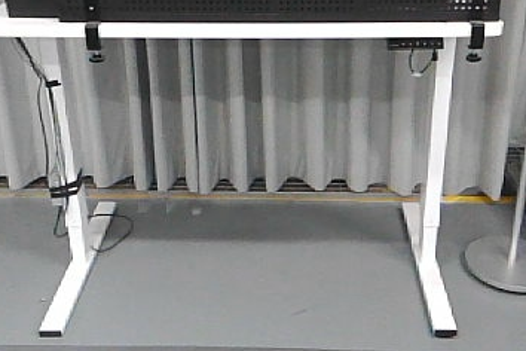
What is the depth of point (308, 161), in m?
2.565
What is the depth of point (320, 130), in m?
2.484
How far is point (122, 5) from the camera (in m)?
1.616
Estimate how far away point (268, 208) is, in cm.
254.8
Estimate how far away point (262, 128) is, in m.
2.560
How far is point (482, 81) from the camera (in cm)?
247.6
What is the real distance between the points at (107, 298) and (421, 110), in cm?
119.4
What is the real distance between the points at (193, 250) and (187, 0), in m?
0.956
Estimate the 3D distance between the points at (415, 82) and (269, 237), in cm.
70.5
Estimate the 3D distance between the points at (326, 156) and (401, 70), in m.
0.419
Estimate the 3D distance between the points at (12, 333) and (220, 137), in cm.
94.0
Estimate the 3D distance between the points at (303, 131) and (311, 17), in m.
0.885
